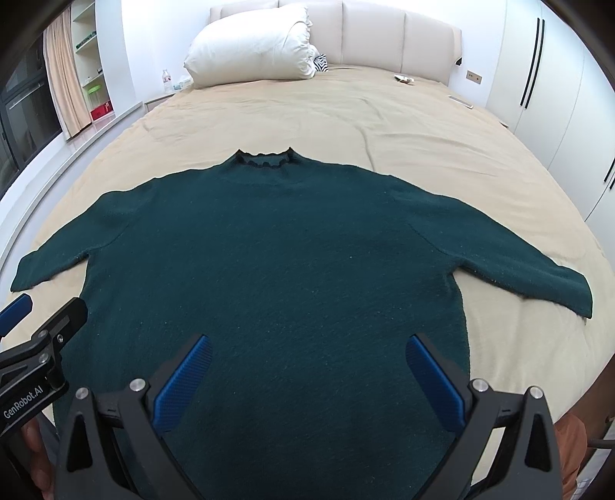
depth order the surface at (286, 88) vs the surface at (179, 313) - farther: the surface at (286, 88)
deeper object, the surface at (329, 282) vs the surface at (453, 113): the surface at (453, 113)
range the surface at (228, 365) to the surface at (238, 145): 17 in
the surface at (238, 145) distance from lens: 17 in
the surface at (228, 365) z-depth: 7 in
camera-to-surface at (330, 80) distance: 36 in
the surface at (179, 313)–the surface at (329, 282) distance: 6 in
